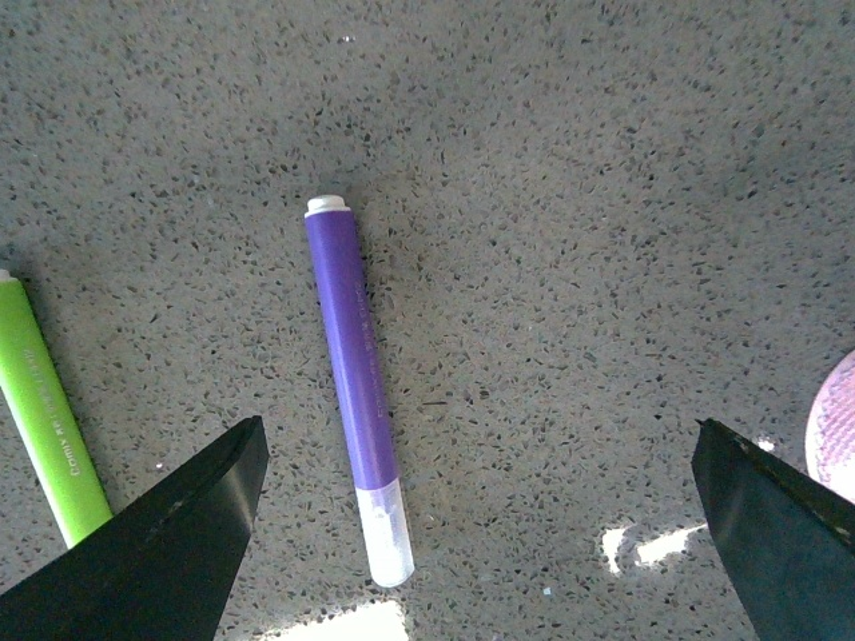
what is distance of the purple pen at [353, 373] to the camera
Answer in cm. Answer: 17.1 centimeters from the camera.
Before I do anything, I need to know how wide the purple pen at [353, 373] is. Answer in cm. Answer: I'd put it at 1.5 centimeters.
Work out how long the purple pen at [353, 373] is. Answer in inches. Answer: I'd guess 5.1 inches.
